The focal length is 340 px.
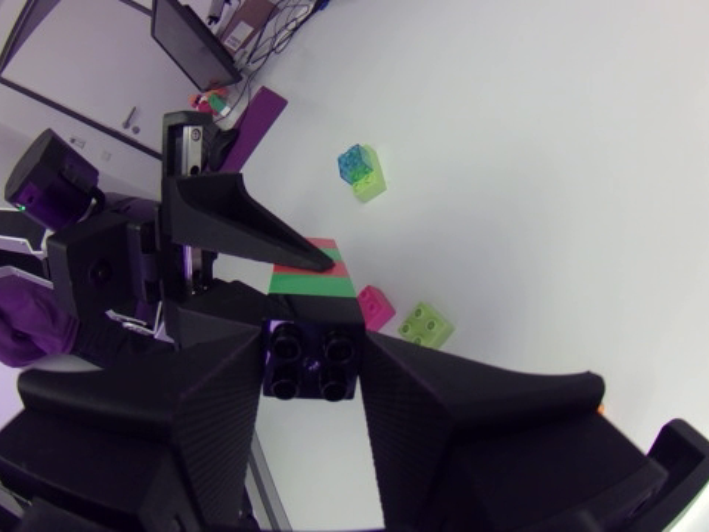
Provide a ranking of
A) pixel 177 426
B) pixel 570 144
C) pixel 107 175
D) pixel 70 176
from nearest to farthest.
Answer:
pixel 177 426, pixel 70 176, pixel 570 144, pixel 107 175

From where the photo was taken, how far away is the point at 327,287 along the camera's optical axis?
0.411ft

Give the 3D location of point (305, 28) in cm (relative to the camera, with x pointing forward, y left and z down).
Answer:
(75.6, 12.0, -65.4)

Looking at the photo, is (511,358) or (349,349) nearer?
(349,349)

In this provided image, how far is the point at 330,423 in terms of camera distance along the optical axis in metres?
0.301

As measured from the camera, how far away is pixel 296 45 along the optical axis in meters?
0.744

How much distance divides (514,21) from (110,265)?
46.1 cm

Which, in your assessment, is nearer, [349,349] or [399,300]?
[349,349]

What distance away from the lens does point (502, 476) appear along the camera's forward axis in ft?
0.115

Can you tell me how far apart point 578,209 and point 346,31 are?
591 millimetres

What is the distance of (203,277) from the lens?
0.187 m

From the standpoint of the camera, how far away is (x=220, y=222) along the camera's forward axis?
5.33 inches

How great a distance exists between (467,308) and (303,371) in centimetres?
18.4

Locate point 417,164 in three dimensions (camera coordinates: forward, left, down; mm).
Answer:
(335, -67, -104)

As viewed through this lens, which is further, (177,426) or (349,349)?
(349,349)

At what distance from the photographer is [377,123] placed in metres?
0.403

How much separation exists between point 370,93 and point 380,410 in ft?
1.476

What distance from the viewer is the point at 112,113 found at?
5.661 feet

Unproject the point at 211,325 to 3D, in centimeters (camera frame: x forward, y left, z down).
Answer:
(15.7, 7.1, 3.1)

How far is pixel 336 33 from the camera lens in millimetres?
602

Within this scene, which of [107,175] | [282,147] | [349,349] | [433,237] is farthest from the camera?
[107,175]

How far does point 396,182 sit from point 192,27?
2.409ft

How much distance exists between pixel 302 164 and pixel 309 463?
0.407 m
